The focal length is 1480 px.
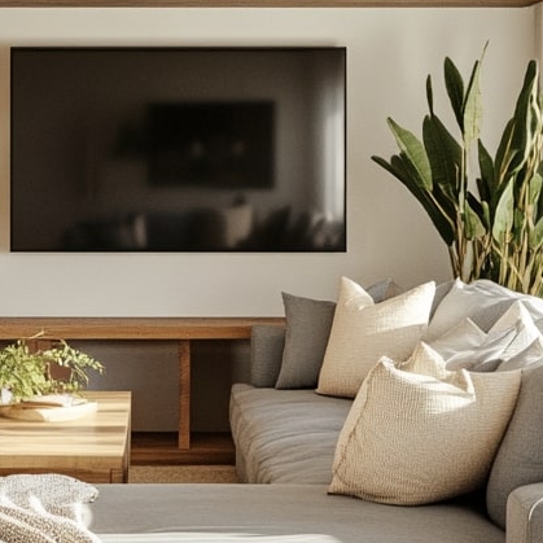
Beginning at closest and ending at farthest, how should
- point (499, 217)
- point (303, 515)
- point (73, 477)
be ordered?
point (303, 515) → point (73, 477) → point (499, 217)

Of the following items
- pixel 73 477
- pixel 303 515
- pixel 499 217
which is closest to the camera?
pixel 303 515

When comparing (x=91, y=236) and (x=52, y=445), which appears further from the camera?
(x=91, y=236)

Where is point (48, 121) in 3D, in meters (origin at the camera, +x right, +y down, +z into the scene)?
(-1.01, -0.68, 6.66)

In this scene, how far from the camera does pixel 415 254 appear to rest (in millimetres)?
6862

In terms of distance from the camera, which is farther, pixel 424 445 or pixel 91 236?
pixel 91 236

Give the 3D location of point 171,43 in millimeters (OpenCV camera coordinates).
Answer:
(-455, -1037, 6727)

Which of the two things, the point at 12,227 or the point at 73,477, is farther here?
the point at 12,227

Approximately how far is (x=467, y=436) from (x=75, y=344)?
3.63 metres

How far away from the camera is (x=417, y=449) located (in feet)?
10.9

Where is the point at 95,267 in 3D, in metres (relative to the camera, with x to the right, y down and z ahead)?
(-0.81, -0.02, 6.76)

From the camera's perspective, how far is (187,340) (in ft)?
20.6

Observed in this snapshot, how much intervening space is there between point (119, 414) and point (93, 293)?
81.5 inches

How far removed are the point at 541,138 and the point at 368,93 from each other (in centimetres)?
116

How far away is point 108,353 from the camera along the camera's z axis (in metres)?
6.76

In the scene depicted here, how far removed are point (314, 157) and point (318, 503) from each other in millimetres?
3581

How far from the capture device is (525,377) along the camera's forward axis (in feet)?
10.8

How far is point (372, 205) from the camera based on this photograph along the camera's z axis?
684cm

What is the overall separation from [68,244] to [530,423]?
3833 mm

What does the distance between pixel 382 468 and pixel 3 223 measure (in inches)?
147

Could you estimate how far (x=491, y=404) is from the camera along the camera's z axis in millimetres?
3293

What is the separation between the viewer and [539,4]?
6.80 m

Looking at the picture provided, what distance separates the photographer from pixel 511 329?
3.82 meters
